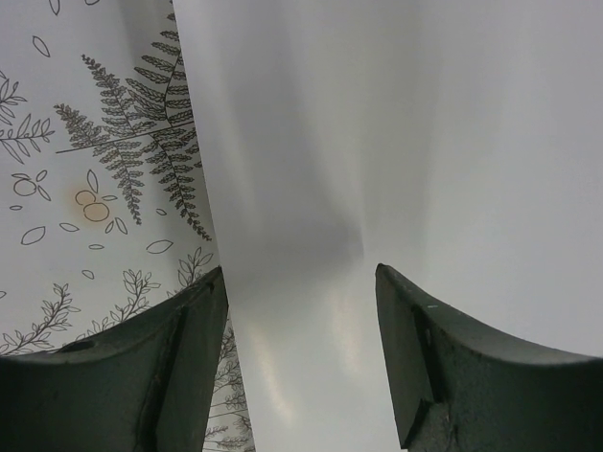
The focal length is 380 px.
Q: When you look at this picture and think about how far things are from the camera, which would you say is nearer, the spot at pixel (337,310) or the spot at pixel (352,13)?
A: The spot at pixel (352,13).
Q: When you look at this picture and think about how far things are from the camera, which would you say is nearer, the spot at pixel (221,376) or the spot at pixel (447,363)?
A: The spot at pixel (447,363).
Q: When you look at this picture and think about how far things are from the camera, which would you say is nearer, the spot at pixel (356,85) or the spot at pixel (266,357)?
A: The spot at pixel (356,85).
Q: What's the z-distance of the spot at pixel (472,193) from the camera?
A: 7.2 inches.
